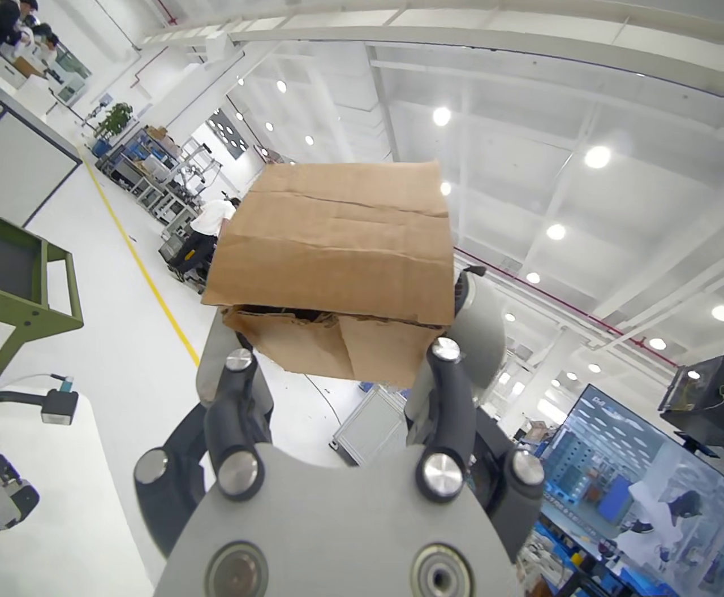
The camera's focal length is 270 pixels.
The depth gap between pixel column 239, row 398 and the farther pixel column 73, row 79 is 4.24 metres.
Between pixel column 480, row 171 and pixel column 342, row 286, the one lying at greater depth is pixel column 480, row 171.
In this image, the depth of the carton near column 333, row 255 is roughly 0.08 metres.
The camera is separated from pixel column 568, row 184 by 2.90 metres.
